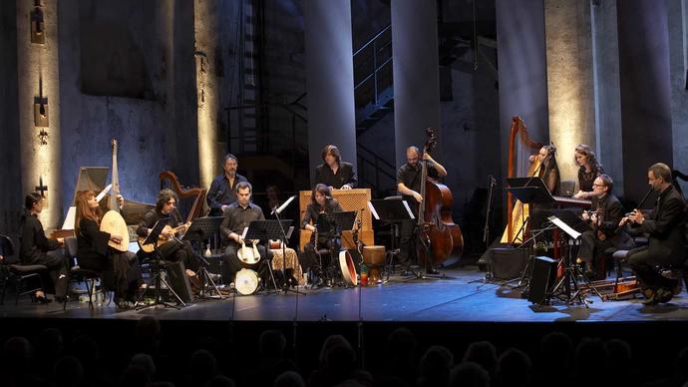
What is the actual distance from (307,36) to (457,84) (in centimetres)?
586

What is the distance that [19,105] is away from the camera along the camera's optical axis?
1263 cm

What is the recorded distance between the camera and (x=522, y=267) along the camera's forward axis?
34.3 ft

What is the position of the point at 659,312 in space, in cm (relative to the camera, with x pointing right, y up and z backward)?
(277, -104, -763)

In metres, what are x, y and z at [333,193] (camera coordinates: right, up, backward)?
(-0.14, 0.01, -11.52)

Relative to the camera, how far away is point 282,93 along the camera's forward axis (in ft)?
63.4

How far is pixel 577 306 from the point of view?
8234 mm

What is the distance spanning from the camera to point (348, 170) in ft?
39.2

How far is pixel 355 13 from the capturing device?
1989 cm

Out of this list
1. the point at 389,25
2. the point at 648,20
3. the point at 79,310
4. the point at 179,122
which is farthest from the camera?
the point at 389,25

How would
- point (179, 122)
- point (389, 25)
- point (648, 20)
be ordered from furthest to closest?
point (389, 25) → point (179, 122) → point (648, 20)

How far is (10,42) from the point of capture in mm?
12938

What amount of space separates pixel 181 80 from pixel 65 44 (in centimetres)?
258

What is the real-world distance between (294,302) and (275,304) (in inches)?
8.7

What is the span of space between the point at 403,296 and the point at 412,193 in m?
2.15

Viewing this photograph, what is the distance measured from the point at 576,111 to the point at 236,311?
22.0 feet

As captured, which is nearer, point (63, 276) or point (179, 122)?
point (63, 276)

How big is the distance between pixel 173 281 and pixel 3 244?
7.86 ft

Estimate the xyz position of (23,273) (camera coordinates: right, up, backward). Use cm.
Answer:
(-372, -93, -1010)

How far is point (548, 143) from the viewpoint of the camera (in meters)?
12.7

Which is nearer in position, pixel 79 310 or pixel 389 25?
pixel 79 310

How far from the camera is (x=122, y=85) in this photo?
1523cm
